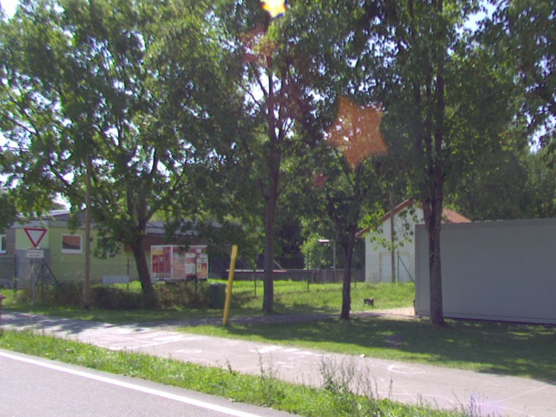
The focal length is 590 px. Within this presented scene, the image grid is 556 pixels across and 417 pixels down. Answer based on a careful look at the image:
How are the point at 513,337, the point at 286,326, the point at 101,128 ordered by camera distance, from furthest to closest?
the point at 101,128
the point at 286,326
the point at 513,337

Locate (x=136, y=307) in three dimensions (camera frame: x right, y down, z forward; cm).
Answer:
(-570, 400, 2481)

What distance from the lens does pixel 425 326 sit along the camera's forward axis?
1472 cm

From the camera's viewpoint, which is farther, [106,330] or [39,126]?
[39,126]

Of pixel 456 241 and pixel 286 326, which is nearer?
pixel 286 326

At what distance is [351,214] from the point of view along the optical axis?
652 inches

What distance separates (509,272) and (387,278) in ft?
63.6

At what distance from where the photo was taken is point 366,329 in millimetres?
14439

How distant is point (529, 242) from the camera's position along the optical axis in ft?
52.4

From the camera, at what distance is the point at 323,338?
11830mm

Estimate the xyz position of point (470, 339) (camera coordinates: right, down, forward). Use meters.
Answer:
(4.24, 2.80, 12.36)

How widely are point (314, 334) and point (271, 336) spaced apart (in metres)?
1.51

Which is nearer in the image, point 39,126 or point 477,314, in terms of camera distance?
point 477,314

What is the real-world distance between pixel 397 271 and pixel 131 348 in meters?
26.1

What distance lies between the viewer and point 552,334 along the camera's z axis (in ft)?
44.8

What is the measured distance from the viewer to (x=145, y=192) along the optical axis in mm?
22906

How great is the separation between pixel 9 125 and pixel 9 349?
18.4 metres

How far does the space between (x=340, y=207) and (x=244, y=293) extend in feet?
43.9

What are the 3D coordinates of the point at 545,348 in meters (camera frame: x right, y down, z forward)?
(5.32, 2.69, 10.99)

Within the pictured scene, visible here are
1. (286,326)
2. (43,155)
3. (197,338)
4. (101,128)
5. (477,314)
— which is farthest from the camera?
(43,155)

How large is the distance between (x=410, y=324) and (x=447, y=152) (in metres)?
4.92

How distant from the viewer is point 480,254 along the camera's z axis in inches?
669

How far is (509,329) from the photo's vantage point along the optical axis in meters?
15.0
